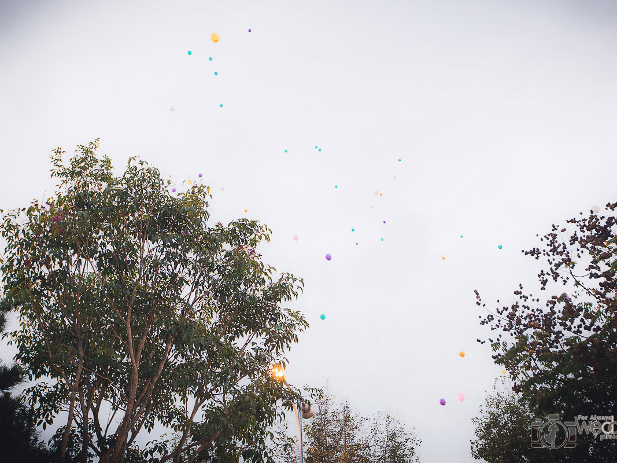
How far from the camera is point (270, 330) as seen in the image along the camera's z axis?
6.96 m

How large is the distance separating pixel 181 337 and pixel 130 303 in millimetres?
1082

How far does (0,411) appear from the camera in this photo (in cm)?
367

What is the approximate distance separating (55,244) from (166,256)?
1726 millimetres

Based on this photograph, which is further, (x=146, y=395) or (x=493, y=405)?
(x=493, y=405)

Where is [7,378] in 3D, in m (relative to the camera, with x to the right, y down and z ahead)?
(-4.45, 2.18, 5.46)

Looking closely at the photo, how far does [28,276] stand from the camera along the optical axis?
6.10 metres

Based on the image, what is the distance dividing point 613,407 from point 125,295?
8844 millimetres

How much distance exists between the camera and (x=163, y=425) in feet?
23.4

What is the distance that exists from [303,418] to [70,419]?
4.17 metres

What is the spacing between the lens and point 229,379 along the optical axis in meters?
5.84

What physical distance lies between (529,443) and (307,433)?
824cm

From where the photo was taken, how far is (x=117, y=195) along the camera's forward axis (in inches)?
253

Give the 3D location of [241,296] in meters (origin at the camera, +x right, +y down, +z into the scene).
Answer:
(-1.23, 1.18, 6.73)

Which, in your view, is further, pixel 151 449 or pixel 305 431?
pixel 305 431

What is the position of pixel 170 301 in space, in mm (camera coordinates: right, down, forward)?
(-2406, 1214, 6410)

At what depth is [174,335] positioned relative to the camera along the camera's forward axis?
5.70 m

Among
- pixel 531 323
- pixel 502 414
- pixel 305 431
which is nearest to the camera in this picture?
pixel 531 323

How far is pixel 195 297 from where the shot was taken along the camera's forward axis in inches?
267

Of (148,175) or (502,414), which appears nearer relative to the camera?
(148,175)

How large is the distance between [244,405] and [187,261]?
2.59 metres

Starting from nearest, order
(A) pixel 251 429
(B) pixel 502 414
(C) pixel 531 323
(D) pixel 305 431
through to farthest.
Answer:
(A) pixel 251 429 → (C) pixel 531 323 → (B) pixel 502 414 → (D) pixel 305 431

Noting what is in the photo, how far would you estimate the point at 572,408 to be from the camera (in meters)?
7.11
